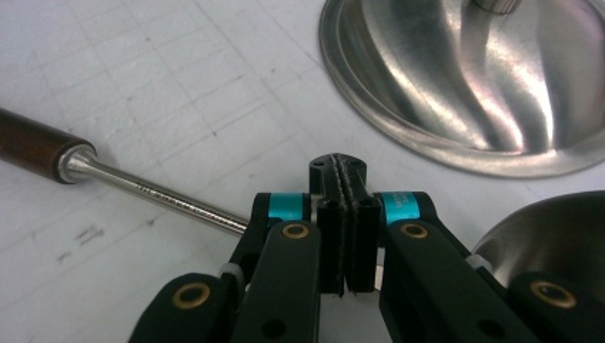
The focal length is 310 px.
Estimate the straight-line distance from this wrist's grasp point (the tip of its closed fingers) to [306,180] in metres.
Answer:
0.008

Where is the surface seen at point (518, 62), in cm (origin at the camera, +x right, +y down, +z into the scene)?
(8.6, -4.3, 12.2)

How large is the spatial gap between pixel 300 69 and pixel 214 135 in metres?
0.048

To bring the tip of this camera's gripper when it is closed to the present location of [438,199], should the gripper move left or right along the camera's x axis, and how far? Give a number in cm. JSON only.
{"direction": "right", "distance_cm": 3.9}

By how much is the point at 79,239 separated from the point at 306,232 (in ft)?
0.280

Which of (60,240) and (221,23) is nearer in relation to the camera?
(60,240)

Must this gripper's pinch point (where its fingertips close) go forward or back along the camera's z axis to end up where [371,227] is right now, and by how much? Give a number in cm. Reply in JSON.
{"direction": "back", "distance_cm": 4.0}

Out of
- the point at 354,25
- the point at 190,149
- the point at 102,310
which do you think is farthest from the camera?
the point at 354,25

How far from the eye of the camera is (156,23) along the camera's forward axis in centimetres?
15.3

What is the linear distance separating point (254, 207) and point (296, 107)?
6.0 cm

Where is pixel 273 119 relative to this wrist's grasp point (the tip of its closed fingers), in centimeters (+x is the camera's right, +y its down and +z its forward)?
(-2.1, -2.7, 1.3)

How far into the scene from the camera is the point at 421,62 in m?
0.129

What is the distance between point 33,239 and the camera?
0.104 metres

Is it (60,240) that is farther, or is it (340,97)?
(340,97)

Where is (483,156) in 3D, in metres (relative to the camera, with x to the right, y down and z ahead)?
(0.066, -0.005, 0.113)

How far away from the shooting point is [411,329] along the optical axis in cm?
6.2

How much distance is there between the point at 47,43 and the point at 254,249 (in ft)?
0.515

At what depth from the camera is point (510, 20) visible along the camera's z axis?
131 millimetres

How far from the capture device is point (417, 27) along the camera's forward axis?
137 millimetres

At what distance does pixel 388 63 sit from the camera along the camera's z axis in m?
0.131

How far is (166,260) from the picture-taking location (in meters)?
0.101

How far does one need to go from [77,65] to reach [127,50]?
23 millimetres

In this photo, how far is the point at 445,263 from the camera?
5.7 cm

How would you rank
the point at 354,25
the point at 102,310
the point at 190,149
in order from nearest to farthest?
the point at 102,310
the point at 190,149
the point at 354,25

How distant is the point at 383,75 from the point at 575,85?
7.1 centimetres

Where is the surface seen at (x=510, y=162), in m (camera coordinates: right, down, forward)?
(0.075, -0.003, 0.111)

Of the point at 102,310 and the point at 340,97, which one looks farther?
the point at 340,97
